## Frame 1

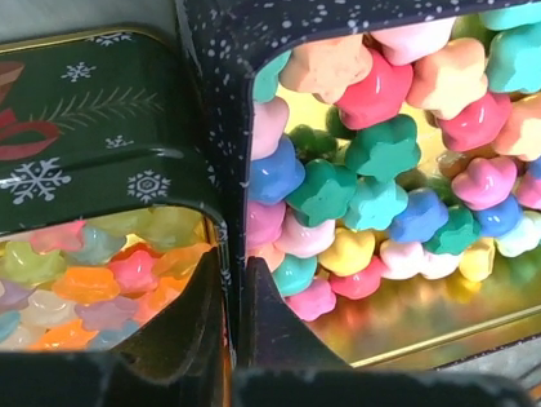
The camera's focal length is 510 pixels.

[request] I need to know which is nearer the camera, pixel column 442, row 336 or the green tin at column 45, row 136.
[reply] The green tin at column 45, row 136.
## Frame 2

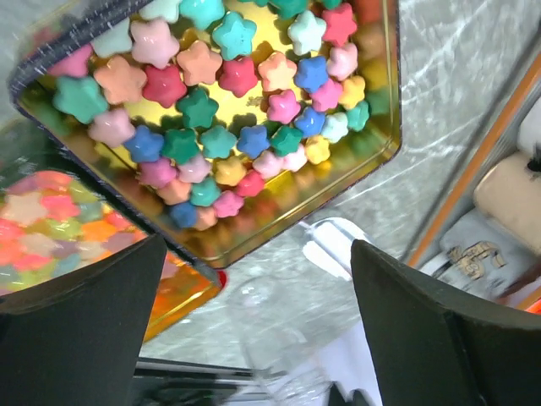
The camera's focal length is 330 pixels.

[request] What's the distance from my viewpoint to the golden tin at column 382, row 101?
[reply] 9.3in.
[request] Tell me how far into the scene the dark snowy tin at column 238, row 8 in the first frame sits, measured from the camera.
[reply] 3.4in.
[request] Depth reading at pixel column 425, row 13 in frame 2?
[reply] 9.5in.
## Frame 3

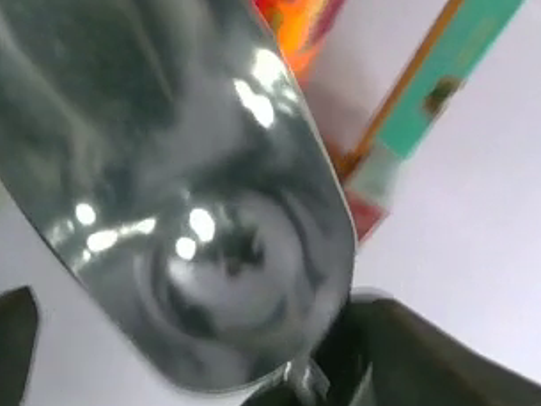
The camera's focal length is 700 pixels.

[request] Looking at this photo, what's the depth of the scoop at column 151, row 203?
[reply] 6.1in.
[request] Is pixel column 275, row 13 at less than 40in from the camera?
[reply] Yes.
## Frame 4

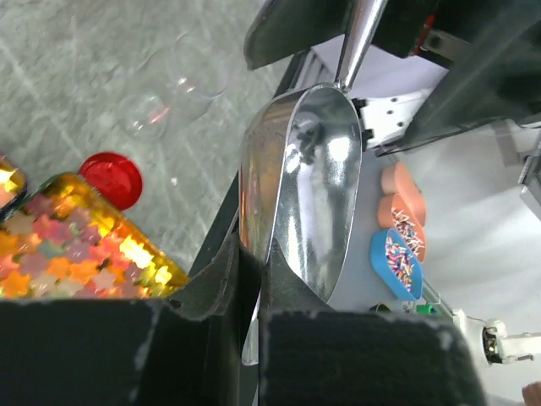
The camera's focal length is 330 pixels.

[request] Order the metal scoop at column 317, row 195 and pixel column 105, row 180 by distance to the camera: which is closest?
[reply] The metal scoop at column 317, row 195.
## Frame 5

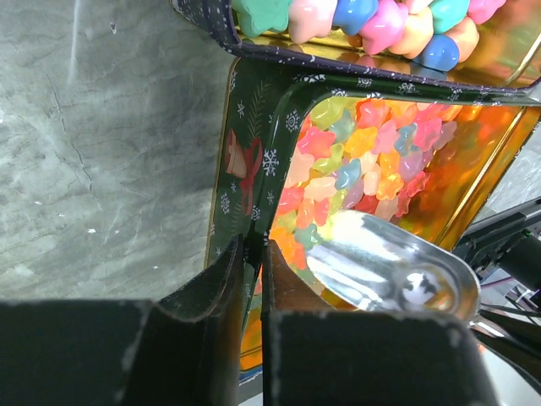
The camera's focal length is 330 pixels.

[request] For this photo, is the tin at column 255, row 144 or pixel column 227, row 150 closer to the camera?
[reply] The tin at column 255, row 144.
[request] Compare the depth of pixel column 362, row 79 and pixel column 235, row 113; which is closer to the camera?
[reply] Pixel column 362, row 79.
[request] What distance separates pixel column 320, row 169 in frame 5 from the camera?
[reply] 7.1in.
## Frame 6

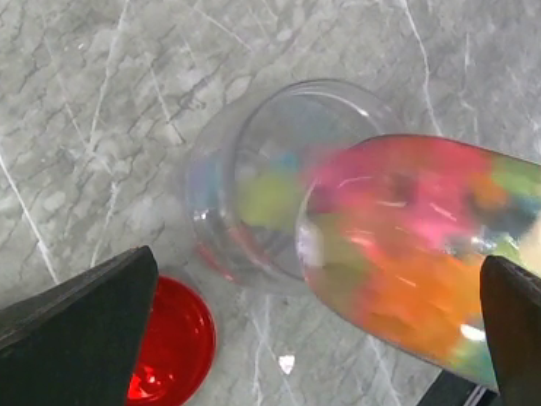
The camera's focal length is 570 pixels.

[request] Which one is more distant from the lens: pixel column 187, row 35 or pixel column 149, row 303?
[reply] Pixel column 187, row 35.
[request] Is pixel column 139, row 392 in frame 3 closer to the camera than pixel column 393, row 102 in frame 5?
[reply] No.
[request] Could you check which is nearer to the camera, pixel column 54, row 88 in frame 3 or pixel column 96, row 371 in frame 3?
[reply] Pixel column 54, row 88 in frame 3.
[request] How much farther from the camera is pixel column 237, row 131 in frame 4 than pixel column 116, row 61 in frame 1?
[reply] 15.5in.
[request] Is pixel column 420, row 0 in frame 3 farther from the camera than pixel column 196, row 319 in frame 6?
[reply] Yes.
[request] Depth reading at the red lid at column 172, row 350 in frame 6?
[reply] 10.5in.
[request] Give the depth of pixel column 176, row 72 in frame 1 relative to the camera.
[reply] 4.6in.
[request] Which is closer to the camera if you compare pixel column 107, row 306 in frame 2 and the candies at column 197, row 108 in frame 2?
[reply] Pixel column 107, row 306 in frame 2.
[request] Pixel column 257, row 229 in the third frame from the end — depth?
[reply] 4.5in.
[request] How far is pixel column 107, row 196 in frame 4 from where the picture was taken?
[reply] 13.3in.
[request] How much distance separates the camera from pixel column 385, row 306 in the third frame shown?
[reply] 5.4in.
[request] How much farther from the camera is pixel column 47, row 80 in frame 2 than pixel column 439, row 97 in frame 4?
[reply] 1.7in.
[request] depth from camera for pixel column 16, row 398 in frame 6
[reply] 3.7in.
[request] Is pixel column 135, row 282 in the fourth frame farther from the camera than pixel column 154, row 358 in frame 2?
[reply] No.
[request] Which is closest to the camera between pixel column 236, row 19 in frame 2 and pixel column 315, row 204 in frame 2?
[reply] Pixel column 236, row 19 in frame 2.
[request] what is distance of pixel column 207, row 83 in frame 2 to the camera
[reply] 7.3in.
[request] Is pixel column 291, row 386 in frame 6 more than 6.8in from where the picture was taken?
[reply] Yes.
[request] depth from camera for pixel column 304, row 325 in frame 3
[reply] 6.7in.
